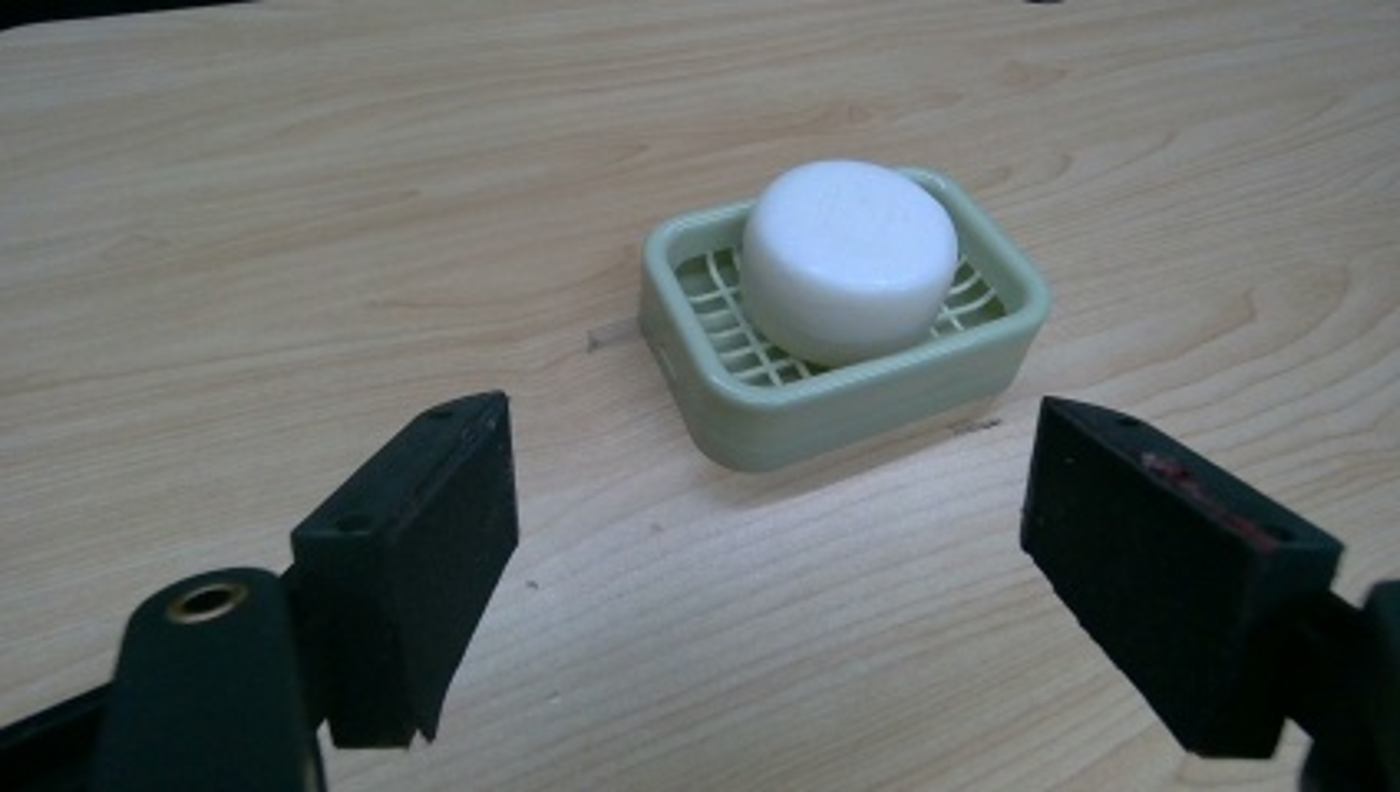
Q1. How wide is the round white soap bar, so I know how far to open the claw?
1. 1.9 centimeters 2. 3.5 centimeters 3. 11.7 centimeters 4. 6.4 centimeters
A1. 4

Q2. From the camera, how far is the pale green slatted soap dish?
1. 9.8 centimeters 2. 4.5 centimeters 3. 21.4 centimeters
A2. 3

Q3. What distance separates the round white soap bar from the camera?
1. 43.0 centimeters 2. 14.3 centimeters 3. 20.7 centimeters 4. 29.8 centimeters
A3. 3

